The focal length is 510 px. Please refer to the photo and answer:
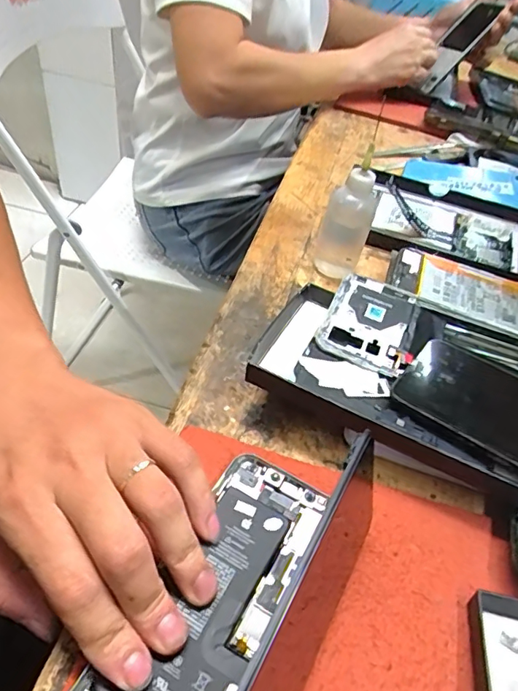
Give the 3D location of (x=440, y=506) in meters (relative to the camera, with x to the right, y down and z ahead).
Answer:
(0.101, 0.090, 0.285)

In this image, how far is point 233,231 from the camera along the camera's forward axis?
78.0cm

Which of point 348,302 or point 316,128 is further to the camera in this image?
point 316,128

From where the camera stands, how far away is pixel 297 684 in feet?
0.720

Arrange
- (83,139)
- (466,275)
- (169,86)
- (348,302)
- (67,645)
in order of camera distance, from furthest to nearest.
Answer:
(83,139) > (169,86) > (466,275) > (348,302) > (67,645)

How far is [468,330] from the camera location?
366mm

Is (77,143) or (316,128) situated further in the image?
(77,143)

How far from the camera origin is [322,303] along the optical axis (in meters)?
0.367

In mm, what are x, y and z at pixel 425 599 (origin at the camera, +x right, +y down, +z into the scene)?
(81, 123, 248)

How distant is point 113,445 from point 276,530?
93 millimetres

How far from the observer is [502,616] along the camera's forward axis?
0.795ft

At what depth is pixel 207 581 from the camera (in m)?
0.228

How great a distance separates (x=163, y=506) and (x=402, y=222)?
343 millimetres

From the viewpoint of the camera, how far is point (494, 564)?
263 millimetres

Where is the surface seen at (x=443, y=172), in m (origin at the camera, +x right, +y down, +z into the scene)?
(0.195, -0.182, 0.540)

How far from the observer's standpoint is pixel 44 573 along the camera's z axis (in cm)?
19.8

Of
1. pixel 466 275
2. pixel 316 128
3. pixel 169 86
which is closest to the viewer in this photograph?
pixel 466 275

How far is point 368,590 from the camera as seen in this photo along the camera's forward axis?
0.247 m

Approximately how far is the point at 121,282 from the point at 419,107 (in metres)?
0.525

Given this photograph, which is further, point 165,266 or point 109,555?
point 165,266

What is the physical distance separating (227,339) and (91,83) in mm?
1223

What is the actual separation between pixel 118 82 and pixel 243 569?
1.419 m

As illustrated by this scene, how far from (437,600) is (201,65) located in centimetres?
53.9
